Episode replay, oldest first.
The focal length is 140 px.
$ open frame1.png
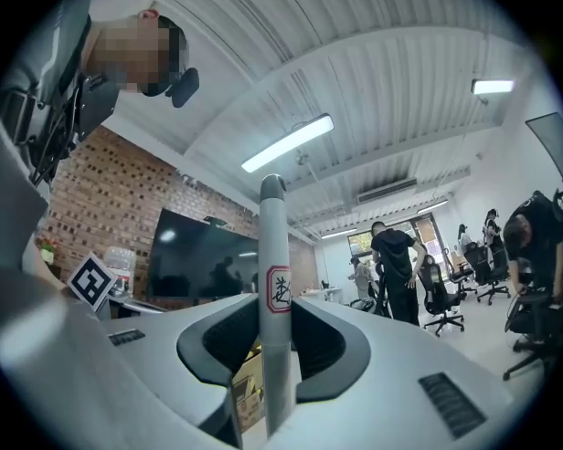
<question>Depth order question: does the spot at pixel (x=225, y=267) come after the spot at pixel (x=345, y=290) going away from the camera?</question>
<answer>No.</answer>
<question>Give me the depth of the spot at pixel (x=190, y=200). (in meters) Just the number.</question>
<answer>1.65</answer>
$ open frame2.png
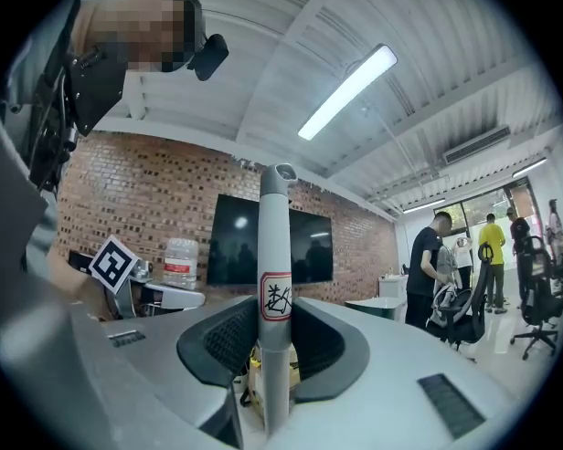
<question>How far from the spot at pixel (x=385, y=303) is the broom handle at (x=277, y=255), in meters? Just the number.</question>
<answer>2.55</answer>
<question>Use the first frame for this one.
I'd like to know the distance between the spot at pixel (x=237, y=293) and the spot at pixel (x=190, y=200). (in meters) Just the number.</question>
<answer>1.36</answer>
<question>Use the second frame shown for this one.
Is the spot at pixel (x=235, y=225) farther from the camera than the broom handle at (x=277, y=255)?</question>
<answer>Yes.</answer>
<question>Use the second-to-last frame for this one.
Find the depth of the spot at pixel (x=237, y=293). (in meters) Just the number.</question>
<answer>1.44</answer>
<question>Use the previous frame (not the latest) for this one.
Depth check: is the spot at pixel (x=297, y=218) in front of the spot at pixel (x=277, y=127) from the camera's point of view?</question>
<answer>No.</answer>
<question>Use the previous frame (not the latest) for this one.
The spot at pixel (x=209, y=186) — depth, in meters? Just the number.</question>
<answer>1.99</answer>
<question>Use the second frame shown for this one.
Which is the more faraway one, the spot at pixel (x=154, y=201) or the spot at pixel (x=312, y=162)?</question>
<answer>spot at pixel (x=312, y=162)</answer>
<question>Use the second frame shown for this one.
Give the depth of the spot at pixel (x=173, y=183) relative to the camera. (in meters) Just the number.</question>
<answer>1.24</answer>
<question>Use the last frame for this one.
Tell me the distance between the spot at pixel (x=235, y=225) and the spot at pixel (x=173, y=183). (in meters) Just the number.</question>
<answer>0.94</answer>
